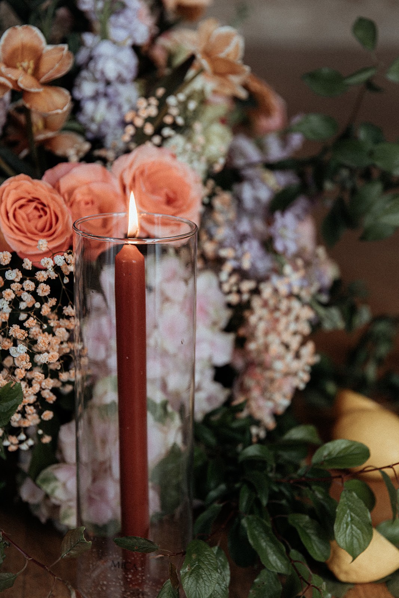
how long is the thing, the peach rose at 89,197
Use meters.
Probably 0.067 meters.
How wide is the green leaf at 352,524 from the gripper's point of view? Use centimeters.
Best guess: 2.6 centimeters.
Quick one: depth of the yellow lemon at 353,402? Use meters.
The depth is 0.868 meters.
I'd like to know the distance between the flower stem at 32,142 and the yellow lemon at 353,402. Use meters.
Close to 0.390 meters.
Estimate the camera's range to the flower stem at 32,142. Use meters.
Estimated at 0.730 meters.
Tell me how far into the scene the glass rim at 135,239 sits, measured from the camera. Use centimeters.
Close to 58.4 centimeters.
